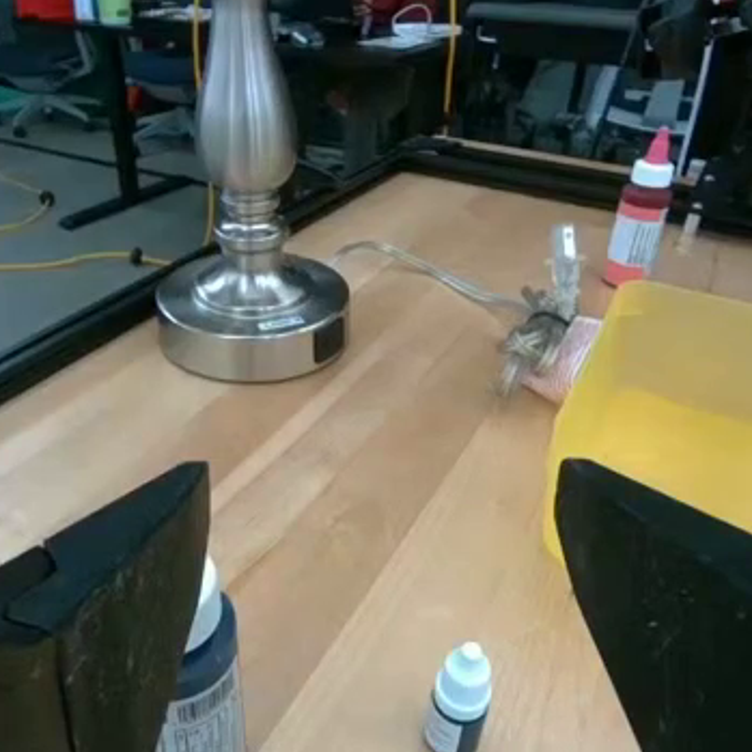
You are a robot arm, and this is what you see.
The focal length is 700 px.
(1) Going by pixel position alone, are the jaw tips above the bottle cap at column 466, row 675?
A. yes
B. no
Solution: A
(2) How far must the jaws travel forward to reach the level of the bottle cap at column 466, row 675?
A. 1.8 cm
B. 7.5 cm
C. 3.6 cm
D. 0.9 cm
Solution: B
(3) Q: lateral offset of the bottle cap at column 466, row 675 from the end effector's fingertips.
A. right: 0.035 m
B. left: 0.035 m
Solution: A
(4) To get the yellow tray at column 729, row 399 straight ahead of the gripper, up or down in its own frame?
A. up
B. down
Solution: B
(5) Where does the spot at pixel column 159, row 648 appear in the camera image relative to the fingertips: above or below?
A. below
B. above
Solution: A
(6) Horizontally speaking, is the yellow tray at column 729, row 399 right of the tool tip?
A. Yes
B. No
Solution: A
